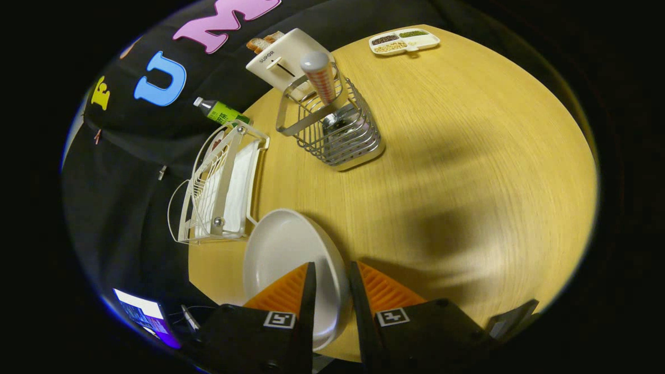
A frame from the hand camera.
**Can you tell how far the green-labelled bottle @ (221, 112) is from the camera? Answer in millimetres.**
It's 403 millimetres away.

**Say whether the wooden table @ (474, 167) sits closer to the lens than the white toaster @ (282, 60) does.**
Yes

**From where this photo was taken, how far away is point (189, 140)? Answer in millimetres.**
Maybe 764 millimetres.

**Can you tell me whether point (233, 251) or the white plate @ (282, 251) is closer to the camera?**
The white plate @ (282, 251) is nearer the lens.

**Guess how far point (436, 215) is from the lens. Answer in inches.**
5.7 inches from the camera.

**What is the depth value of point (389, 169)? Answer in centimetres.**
19.2 centimetres or so.

